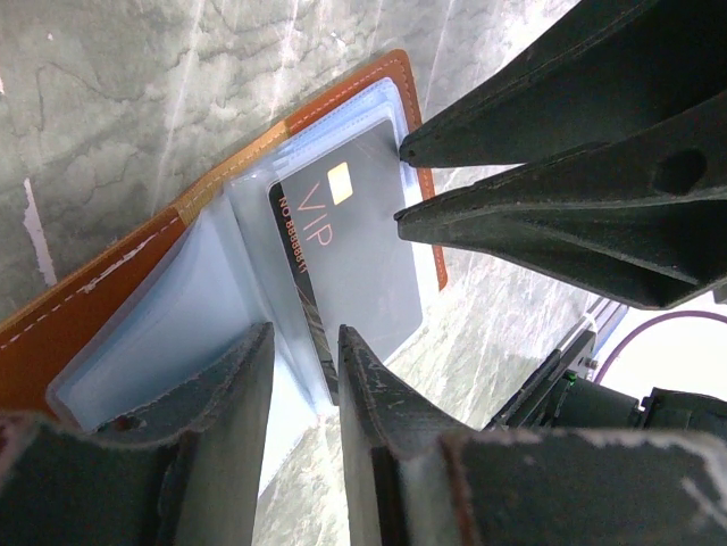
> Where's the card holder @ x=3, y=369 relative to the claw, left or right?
My answer: left.
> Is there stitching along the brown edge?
Yes, a line of stitching runs along the brown edge.
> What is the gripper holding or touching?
The black gripper fingers at the bottom appear to be at the edge of a grey card in a clear sleeve.
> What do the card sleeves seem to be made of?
Clear, flexible plastic
